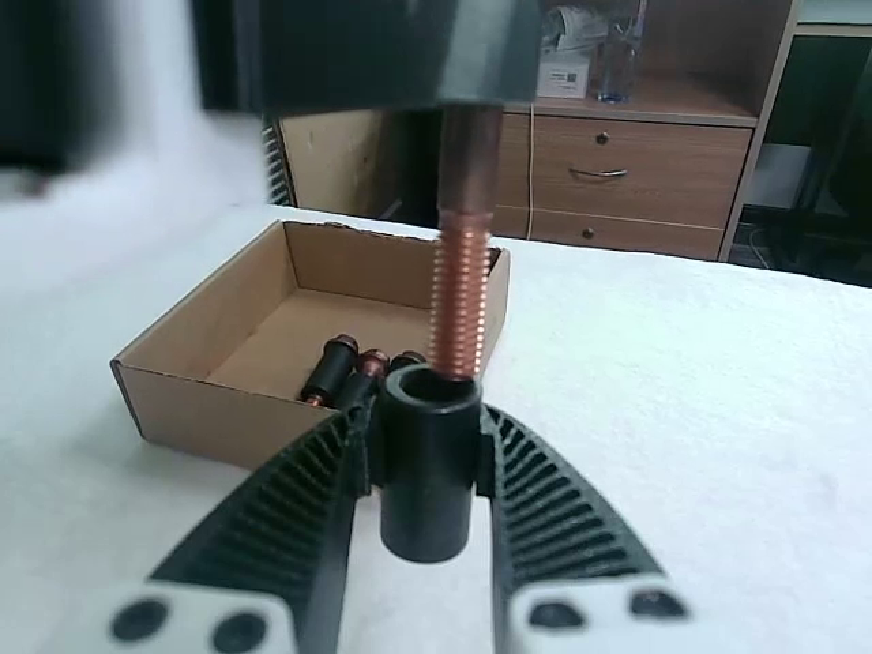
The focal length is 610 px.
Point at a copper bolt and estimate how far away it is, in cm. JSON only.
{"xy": [470, 128], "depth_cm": 10.5}
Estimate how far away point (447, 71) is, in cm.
9.1
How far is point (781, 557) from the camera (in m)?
0.254
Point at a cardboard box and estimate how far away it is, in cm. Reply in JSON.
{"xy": [322, 266], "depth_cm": 39.8}
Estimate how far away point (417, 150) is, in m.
2.236
